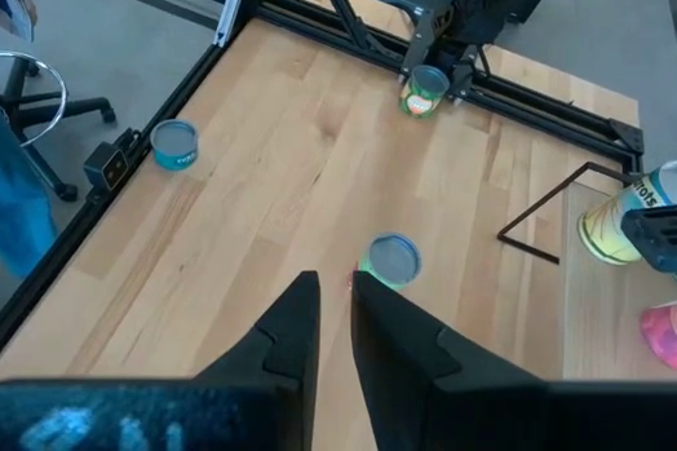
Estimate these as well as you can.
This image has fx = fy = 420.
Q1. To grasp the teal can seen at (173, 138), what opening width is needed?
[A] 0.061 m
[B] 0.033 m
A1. A

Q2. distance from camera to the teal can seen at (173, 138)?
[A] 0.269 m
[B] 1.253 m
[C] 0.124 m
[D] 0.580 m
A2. D

